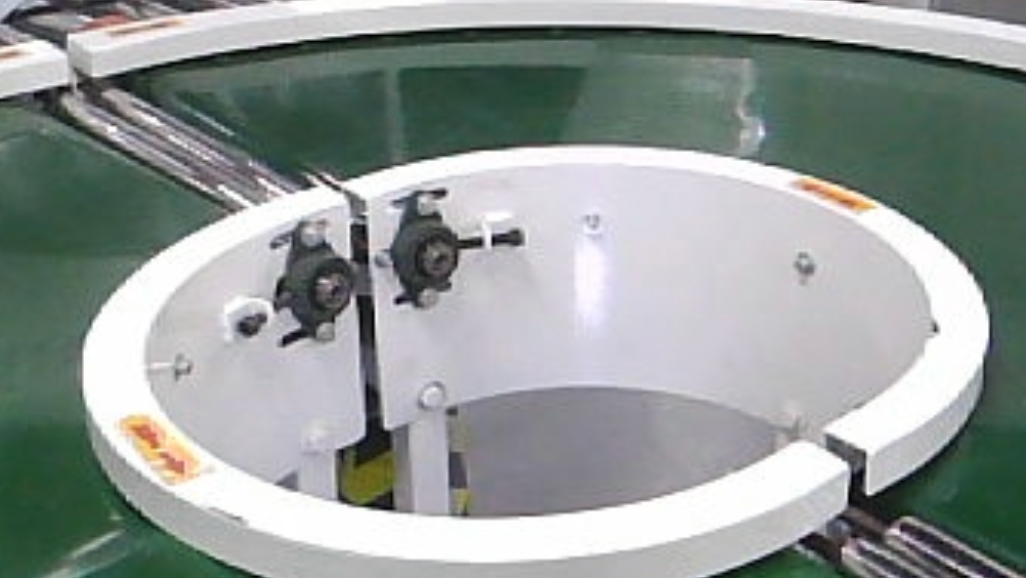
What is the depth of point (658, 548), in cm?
82.7
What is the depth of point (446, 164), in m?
1.330
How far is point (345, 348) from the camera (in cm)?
129.2
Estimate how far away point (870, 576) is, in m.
0.874
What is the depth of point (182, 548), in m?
0.870
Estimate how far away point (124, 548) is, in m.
0.891
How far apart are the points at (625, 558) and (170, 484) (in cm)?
27.3
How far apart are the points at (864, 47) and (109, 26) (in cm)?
86.0
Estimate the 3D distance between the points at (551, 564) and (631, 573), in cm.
4.5
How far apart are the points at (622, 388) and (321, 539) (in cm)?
62.1
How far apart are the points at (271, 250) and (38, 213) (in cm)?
27.1
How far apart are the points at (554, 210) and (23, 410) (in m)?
0.504
